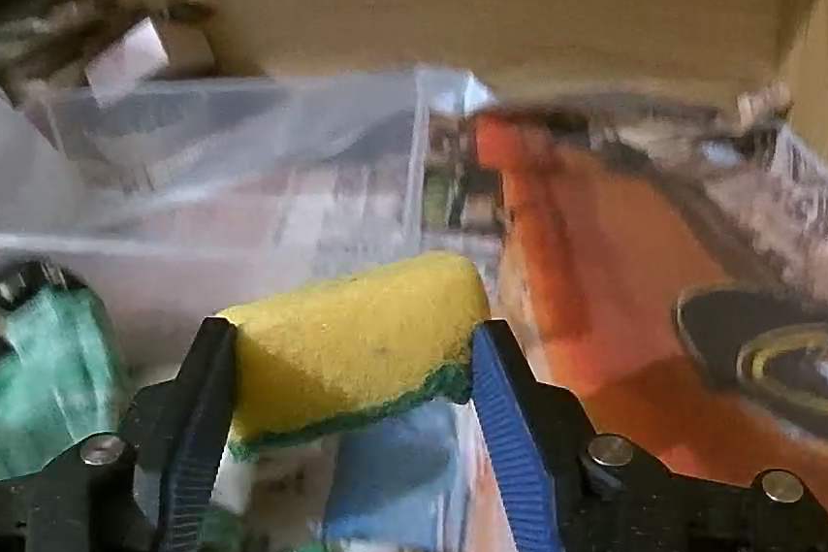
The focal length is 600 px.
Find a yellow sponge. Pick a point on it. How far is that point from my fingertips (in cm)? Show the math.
Where the fingertips would meet: pixel (356, 356), depth ~ 12.9 cm
Yellow sponge: pixel (332, 355), depth ~ 11.4 cm
Ahead = object depth - fingertip depth = 11.4 - 12.9 = -1.5 cm
Right of the fingertips ~ -0.5 cm
Down from the fingertips ~ -0.4 cm
Straight-line distance = sqrt(ahead**2 + right**2 + down**2) = sqrt((-1.5)**2 + (-0.5)**2 + (-0.4)**2) = 1.6 cm
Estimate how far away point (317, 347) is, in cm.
11.4
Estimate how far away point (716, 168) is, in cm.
35.3
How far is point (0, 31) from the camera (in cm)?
36.8
